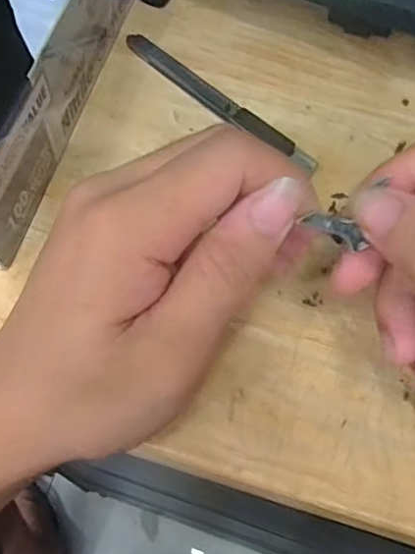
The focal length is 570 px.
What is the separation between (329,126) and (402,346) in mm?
153

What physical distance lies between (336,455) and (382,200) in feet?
0.352

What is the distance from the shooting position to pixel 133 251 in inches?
6.39

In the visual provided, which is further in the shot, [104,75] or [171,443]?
[104,75]

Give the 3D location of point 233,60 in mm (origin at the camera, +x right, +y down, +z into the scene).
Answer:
(14, -122, 324)

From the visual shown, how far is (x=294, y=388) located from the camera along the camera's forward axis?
0.798 feet

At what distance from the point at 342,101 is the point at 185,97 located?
3.37 inches

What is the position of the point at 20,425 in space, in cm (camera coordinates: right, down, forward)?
(-6.2, 4.9, 18.2)

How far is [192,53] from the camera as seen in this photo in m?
0.325

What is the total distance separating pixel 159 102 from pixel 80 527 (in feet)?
2.897

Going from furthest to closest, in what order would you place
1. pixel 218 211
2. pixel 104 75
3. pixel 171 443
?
pixel 104 75
pixel 171 443
pixel 218 211

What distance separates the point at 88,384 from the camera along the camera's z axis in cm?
16.7

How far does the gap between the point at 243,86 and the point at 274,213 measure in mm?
162

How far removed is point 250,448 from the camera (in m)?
0.232

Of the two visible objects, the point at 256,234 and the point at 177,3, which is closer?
the point at 256,234

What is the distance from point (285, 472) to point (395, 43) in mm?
248

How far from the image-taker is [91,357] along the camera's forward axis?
0.163 metres

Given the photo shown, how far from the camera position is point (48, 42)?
245mm

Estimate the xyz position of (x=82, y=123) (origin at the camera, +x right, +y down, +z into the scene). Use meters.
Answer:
(-0.068, -0.082, 0.303)

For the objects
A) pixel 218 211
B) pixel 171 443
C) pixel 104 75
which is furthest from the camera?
pixel 104 75

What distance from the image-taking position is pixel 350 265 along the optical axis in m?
0.198

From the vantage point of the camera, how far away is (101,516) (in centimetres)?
98.5
